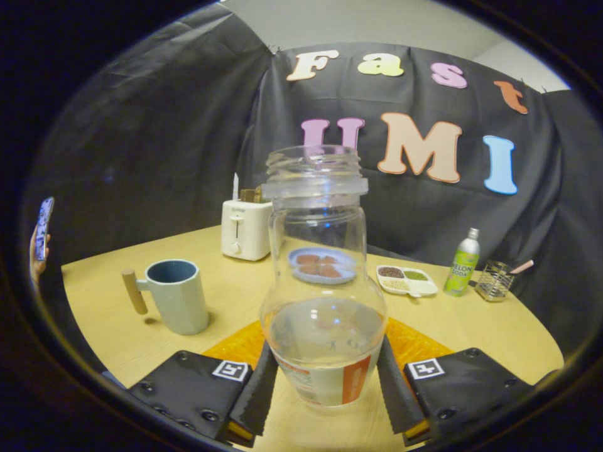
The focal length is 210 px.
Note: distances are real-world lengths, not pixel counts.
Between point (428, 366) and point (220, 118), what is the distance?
3.993 feet

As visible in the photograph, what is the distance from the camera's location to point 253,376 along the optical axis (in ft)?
0.219

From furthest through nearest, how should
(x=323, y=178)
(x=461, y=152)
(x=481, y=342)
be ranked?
(x=461, y=152)
(x=481, y=342)
(x=323, y=178)

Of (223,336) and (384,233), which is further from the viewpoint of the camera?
(384,233)

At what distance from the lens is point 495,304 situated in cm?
30.6

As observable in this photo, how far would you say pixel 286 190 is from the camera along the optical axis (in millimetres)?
80

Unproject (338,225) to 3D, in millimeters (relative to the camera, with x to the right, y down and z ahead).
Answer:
(14, 0, 80)

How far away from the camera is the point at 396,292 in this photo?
40.1 centimetres

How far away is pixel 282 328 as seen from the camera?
0.272ft

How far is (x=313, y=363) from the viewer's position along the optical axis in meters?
0.075

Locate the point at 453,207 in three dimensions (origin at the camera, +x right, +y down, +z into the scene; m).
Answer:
(0.585, -0.091, 0.645)

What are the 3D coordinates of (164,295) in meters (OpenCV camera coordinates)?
(-0.180, 0.098, 0.206)

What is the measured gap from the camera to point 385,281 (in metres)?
0.441

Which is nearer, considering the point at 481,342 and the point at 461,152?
the point at 481,342

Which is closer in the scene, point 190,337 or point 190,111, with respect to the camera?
point 190,337

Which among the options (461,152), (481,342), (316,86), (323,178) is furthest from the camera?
(316,86)

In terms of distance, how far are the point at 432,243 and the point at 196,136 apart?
1179mm

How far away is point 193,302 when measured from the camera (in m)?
0.234

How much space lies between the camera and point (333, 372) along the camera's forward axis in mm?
74

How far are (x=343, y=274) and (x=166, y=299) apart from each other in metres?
0.247

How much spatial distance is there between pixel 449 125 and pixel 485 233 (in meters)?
0.551

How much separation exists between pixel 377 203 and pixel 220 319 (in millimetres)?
743

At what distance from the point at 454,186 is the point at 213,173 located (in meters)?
1.121
